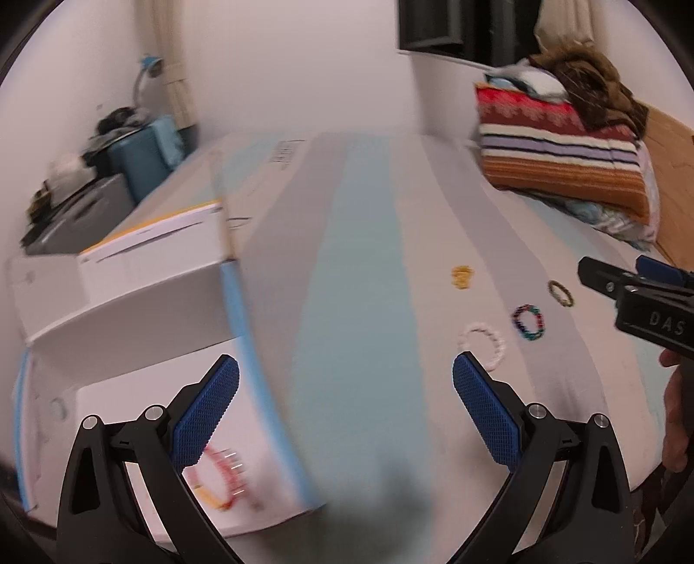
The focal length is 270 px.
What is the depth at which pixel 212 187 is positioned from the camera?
0.734 meters

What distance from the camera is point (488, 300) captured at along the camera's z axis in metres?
0.369

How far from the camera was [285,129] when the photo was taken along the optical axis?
1.058m

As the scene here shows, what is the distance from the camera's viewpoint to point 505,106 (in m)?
0.622

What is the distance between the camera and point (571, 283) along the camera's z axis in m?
0.394

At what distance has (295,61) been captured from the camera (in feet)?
2.750

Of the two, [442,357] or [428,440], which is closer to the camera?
[428,440]

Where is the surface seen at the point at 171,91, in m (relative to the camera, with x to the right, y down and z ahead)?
(-0.779, -0.867, 0.760)

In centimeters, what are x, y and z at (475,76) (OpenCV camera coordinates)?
(58.4, -93.8, 81.2)

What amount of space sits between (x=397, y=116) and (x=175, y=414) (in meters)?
1.263

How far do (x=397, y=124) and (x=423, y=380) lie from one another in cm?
112.8

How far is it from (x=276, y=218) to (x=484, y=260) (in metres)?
0.442

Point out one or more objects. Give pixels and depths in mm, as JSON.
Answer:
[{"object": "box", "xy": [130, 278], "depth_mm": 382}]

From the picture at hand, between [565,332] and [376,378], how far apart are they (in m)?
0.319

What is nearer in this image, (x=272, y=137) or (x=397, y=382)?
(x=397, y=382)

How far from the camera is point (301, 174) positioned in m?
0.766

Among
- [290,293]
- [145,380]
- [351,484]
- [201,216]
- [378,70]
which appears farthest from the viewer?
[378,70]

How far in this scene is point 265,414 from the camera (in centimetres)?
25.3
